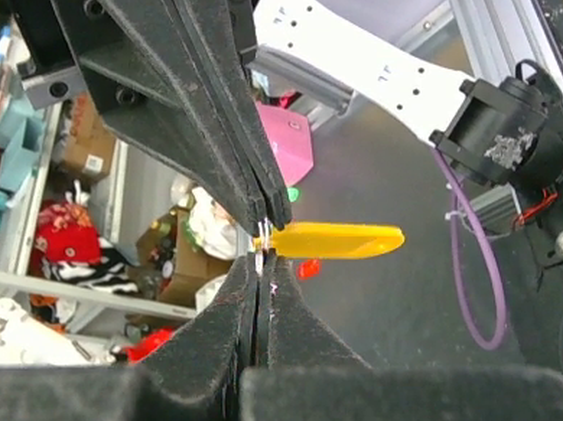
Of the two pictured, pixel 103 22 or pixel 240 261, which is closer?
pixel 240 261

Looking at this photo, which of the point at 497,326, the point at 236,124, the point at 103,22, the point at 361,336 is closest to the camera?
the point at 236,124

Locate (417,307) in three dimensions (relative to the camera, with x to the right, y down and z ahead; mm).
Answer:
(152, 109, 635)

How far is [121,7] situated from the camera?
5.21 inches

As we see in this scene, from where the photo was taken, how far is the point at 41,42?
0.175m

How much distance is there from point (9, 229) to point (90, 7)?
83.17 inches

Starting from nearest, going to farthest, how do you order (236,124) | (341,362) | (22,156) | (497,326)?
(341,362) → (236,124) → (497,326) → (22,156)

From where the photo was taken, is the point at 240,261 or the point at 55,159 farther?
the point at 55,159

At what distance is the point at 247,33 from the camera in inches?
7.59

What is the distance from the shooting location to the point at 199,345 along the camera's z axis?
0.288ft

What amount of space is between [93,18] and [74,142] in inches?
86.97

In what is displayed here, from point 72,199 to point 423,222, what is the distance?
1722 millimetres

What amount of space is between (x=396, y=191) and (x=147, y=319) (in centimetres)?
172.5

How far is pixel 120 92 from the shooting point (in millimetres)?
179

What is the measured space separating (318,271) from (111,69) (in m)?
0.652

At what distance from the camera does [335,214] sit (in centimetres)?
79.8

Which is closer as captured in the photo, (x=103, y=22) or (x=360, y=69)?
(x=103, y=22)

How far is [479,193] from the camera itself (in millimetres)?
605

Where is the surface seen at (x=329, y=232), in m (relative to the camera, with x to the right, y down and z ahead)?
(0.013, 0.006, 0.151)

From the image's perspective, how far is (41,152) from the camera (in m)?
2.102

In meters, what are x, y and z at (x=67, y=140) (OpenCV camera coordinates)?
(-0.837, -0.273, 2.211)

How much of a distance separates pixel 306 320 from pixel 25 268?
2005 millimetres

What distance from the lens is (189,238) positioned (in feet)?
7.273
